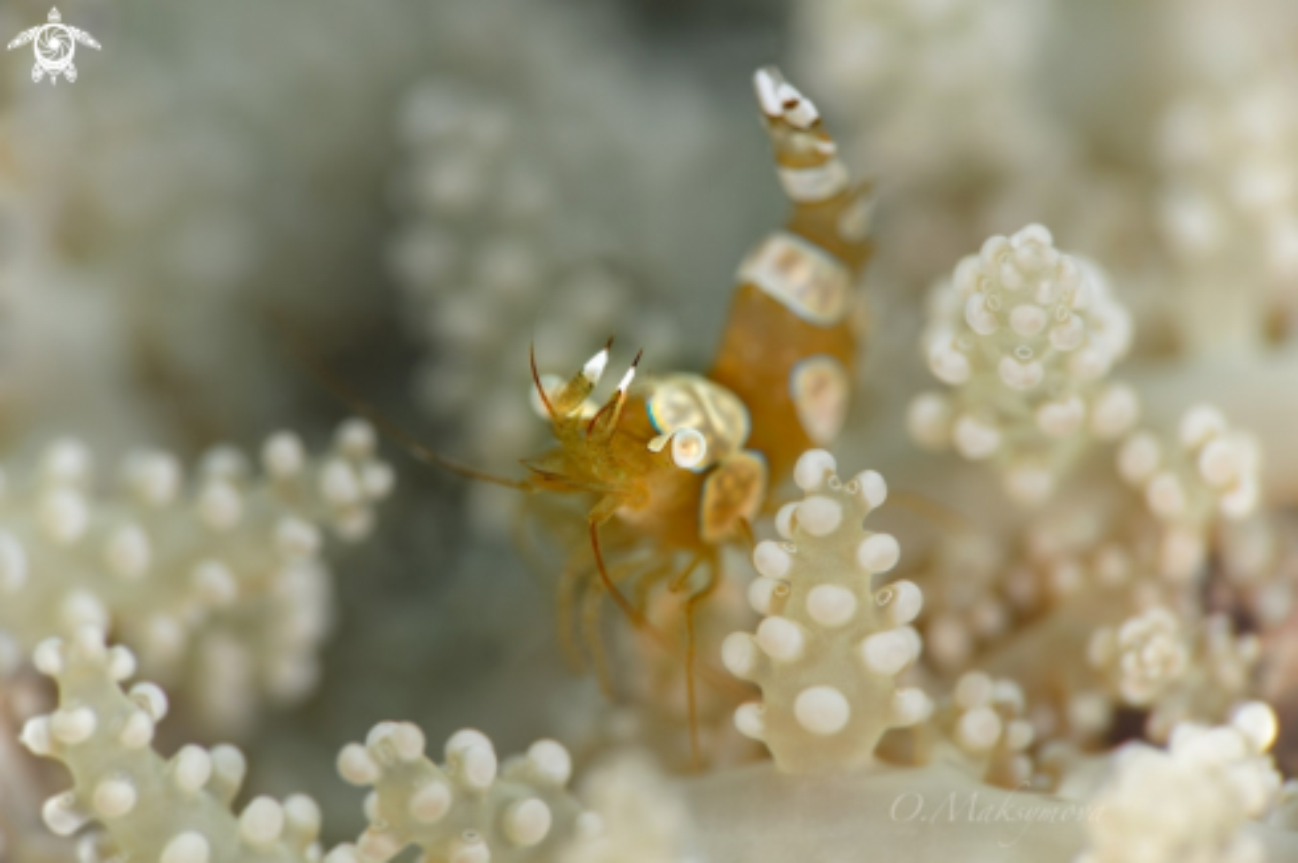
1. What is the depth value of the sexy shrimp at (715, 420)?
I'd estimate 3.5 cm.
